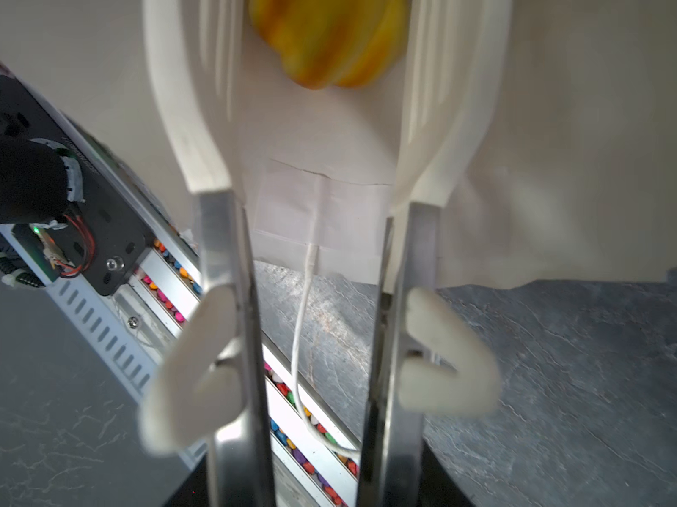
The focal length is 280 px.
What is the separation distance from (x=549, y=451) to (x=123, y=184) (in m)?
0.38

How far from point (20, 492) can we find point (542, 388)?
1.620 feet

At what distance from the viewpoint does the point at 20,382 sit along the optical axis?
0.867 ft

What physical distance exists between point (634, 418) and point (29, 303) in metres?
0.50

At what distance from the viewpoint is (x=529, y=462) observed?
0.705ft

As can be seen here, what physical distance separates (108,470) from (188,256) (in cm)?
21.5

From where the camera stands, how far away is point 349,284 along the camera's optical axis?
216 mm

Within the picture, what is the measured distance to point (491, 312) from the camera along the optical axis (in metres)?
0.21

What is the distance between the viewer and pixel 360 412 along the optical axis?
22.6 cm

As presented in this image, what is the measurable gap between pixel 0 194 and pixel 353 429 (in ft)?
0.92

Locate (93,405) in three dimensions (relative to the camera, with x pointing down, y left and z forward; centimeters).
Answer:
(13.5, 23.3, 25.6)

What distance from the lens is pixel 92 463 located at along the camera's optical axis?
263mm

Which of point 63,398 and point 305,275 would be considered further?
point 63,398

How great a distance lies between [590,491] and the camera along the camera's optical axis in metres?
0.21

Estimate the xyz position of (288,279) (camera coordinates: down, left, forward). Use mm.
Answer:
(18, 40, 221)

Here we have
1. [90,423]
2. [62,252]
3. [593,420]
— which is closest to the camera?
[593,420]

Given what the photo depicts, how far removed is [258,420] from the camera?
6.1 centimetres

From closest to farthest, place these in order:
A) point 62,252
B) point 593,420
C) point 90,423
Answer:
1. point 593,420
2. point 62,252
3. point 90,423

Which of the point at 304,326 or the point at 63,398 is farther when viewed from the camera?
the point at 63,398

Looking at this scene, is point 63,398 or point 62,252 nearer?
point 62,252

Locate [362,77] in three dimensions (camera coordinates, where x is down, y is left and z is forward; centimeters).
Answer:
(-8.3, -1.2, 14.2)

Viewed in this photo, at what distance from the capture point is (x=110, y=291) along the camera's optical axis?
23.4 cm

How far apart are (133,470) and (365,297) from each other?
0.27 m
